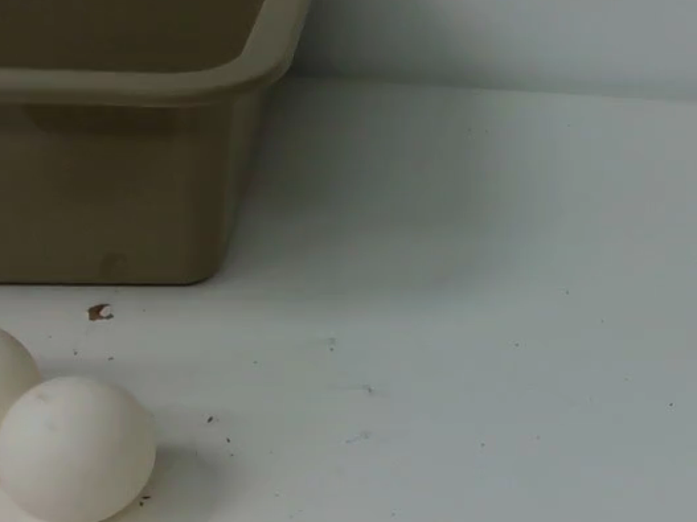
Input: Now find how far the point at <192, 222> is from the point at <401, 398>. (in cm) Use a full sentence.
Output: The 3D distance between the point at <401, 398> and the point at <192, 222> comes to 9.1 centimeters.
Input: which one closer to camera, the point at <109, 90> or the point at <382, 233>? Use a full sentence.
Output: From the camera's viewpoint, the closer of the point at <109, 90> and the point at <382, 233> is the point at <109, 90>.
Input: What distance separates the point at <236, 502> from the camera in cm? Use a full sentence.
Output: From the look of it, the point at <236, 502> is 34.9 centimeters from the camera.
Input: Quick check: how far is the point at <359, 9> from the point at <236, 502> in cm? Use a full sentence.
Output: From the point at <359, 9> to the point at <236, 502> it is 30.3 centimeters.
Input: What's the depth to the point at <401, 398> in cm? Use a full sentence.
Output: Relative to the camera, the point at <401, 398> sits at a depth of 38.7 centimeters.
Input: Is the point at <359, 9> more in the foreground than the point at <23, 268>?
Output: no
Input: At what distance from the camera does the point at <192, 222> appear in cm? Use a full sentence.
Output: The estimated depth of the point at <192, 222> from the camera is 40.9 centimeters.
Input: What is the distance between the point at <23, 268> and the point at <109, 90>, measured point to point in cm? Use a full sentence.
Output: The point at <109, 90> lies at a distance from the point at <23, 268> of about 9.9 centimeters.
